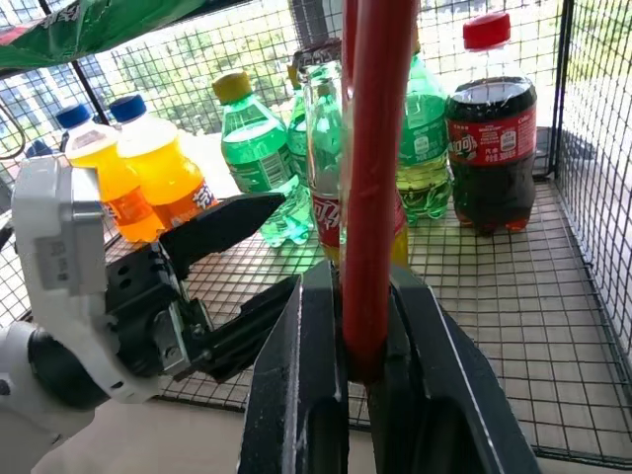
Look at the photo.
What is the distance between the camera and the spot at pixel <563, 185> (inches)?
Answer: 11.9 in.
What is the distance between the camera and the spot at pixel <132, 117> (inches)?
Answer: 12.8 in.
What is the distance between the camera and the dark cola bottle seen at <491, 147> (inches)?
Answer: 10.0 in.
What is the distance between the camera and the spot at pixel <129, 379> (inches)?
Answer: 6.6 in.
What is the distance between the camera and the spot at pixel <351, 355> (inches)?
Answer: 2.6 in.
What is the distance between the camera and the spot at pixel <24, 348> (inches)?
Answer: 6.6 in.
